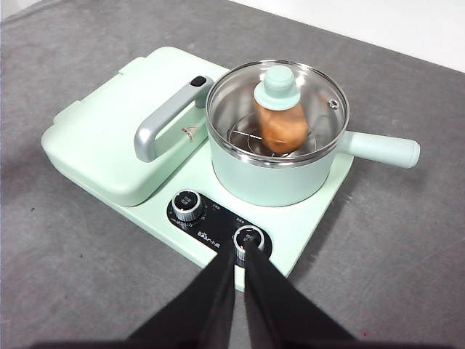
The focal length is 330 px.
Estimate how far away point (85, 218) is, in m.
0.45
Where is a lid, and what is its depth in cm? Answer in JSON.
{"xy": [233, 123], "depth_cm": 41.3}
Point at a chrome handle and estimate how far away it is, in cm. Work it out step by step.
Pixel: (196, 90)
Edges: (136, 153), (208, 78)
Apparent size = √((208 - 136)² + (153 - 78)²) = 104 px
Actual size ≈ 13.5 cm
Depth = focal length · actual size / apparent size = 330 · 13.5 / 104 = 42.8 cm
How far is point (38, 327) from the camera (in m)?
0.36
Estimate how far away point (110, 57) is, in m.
0.67
